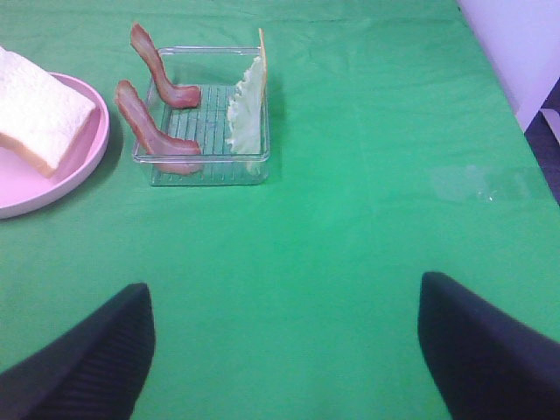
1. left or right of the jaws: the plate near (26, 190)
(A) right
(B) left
(B)
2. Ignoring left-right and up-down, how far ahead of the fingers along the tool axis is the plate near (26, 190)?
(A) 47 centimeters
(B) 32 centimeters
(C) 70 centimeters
(B)
